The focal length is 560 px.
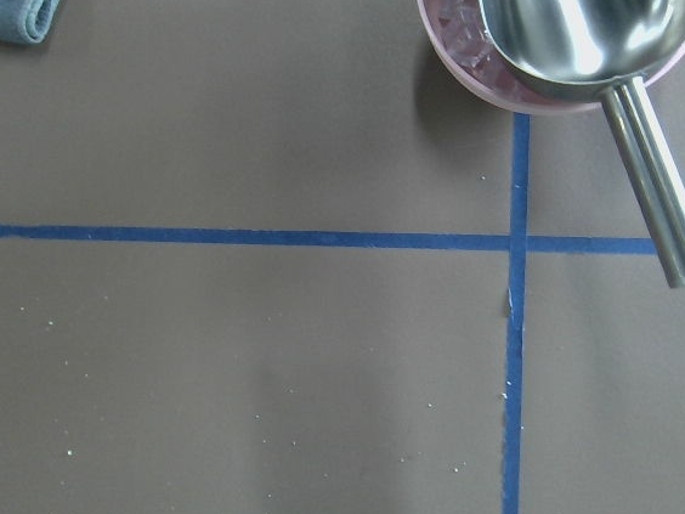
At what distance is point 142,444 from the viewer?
0.382 meters

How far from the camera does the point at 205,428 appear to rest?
0.376m

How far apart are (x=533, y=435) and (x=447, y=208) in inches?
5.93

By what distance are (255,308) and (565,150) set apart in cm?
22.2

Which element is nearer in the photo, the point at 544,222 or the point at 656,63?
the point at 656,63

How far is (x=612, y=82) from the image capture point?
249 millimetres

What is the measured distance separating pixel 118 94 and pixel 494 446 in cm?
34.3

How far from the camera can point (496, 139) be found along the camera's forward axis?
13.99 inches

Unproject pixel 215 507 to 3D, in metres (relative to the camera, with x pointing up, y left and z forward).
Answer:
(-0.165, 0.084, 0.374)

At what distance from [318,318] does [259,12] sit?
21.0 centimetres

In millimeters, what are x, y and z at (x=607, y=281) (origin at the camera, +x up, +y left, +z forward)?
(-15, -163, 346)

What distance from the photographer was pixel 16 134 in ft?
1.303

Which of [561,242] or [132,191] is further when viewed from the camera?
[132,191]

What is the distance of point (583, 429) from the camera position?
1.135ft

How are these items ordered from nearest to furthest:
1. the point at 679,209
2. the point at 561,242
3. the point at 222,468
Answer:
the point at 679,209 < the point at 561,242 < the point at 222,468

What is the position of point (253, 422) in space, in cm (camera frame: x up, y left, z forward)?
(-10.9, 5.9, 37.2)

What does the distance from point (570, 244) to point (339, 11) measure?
213 millimetres

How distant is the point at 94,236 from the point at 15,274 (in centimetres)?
6.5

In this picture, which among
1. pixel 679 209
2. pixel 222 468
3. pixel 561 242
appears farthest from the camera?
pixel 222 468

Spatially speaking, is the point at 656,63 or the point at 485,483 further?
the point at 485,483

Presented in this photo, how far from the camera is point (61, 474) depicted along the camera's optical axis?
0.389 metres

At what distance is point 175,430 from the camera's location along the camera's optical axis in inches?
14.91

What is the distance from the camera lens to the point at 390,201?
0.363m
